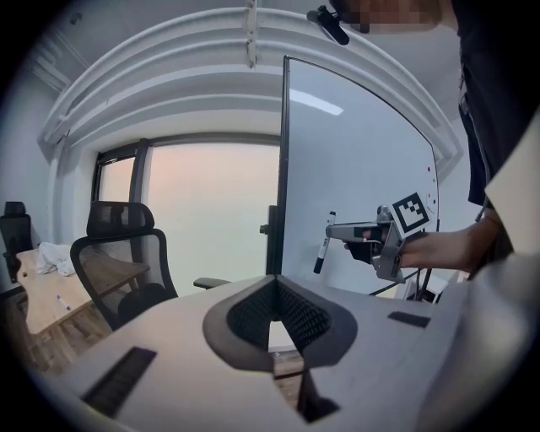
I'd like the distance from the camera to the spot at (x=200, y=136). About 934 mm.
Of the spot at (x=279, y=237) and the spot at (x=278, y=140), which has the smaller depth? Pretty sure it's the spot at (x=279, y=237).
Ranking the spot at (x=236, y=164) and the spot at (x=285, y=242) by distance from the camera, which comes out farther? the spot at (x=236, y=164)
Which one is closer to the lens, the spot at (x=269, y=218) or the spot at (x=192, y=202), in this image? The spot at (x=269, y=218).
